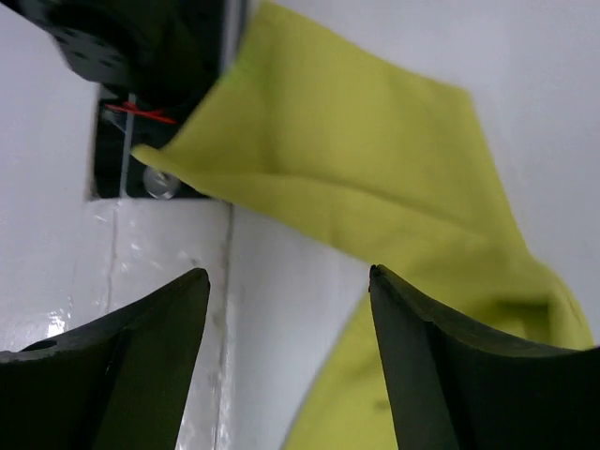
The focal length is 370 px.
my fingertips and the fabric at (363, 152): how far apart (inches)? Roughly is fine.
~6 in
